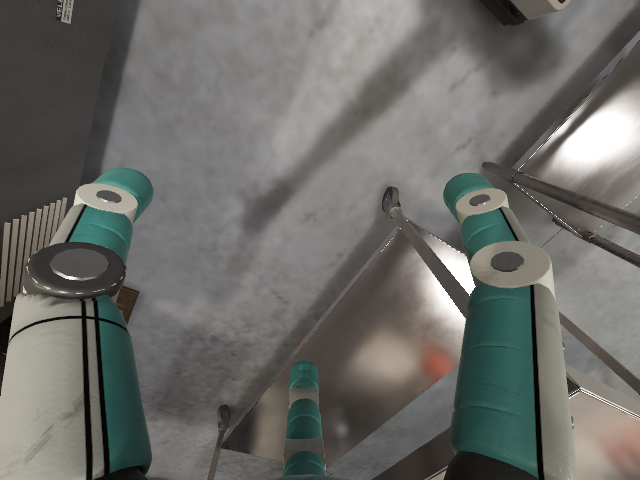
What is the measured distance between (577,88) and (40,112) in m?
1.739

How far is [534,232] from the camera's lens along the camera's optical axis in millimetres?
1309

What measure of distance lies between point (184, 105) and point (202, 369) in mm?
1517

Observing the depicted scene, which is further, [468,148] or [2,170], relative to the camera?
[468,148]

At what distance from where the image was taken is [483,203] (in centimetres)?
9.2

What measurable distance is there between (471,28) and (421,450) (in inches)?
48.37

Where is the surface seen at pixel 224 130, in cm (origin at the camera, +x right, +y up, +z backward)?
(-36.6, 41.9, -100.6)

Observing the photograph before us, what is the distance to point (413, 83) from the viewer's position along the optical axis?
3.165 ft

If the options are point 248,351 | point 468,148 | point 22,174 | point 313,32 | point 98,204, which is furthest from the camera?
point 248,351

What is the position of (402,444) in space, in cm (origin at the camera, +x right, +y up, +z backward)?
(72.3, -179.2, -230.4)

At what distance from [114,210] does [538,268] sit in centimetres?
12.1

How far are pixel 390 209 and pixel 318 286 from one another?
1.933 ft

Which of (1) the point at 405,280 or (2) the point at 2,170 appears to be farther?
(1) the point at 405,280

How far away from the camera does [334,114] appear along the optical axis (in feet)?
3.282

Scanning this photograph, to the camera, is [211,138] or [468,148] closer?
[211,138]

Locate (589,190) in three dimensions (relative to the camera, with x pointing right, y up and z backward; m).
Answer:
(1.050, 0.193, -1.025)

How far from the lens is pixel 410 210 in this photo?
3.980 ft

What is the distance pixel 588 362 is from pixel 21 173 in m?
3.118

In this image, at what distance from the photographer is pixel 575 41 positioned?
92.9 centimetres

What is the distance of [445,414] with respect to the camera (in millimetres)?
2101

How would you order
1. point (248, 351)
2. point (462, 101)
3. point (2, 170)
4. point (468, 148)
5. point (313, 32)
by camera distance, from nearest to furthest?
point (2, 170) < point (313, 32) < point (462, 101) < point (468, 148) < point (248, 351)

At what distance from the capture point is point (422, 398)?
1.972m

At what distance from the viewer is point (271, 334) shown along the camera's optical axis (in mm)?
1555
